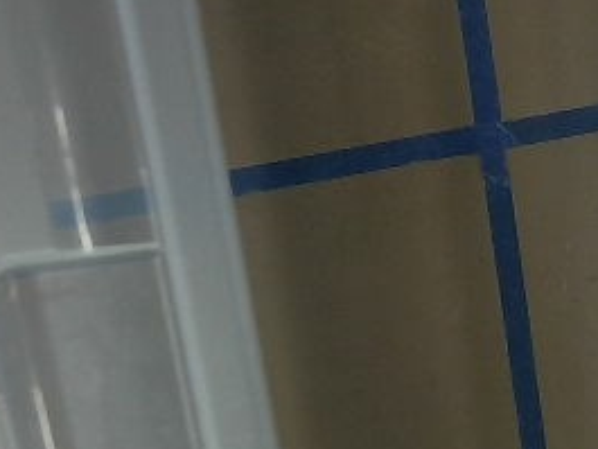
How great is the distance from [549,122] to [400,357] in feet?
0.348

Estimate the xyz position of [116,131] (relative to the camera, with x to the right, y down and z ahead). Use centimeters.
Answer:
(-6.5, -3.3, 39.4)

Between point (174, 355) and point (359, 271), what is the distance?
78 mm

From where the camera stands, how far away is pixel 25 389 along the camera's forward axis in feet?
1.348

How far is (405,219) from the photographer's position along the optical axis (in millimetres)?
398

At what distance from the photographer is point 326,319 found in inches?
15.94

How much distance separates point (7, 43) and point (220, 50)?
0.241 feet

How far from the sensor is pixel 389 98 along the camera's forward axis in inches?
15.38

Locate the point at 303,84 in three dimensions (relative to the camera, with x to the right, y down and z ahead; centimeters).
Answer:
(0.2, -5.0, 39.0)

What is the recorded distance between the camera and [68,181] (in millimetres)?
397

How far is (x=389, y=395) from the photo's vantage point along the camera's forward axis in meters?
0.410

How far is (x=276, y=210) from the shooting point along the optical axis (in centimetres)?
39.8

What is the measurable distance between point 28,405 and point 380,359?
0.137 metres

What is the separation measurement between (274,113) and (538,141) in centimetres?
9.8

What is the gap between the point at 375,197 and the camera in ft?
1.301

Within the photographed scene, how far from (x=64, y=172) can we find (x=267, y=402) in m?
0.114

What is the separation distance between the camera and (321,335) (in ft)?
1.332

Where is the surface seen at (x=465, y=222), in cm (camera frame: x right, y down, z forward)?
(6.3, -0.1, 39.8)
